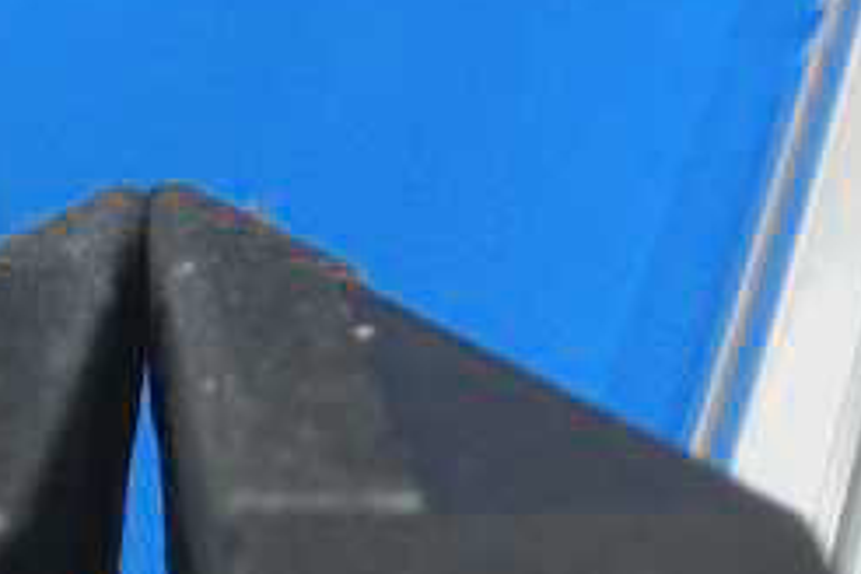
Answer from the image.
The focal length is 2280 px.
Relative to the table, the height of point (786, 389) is 0.02 meters.
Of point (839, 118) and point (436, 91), point (839, 118) is higher.
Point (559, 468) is 0.16 meters above the table.
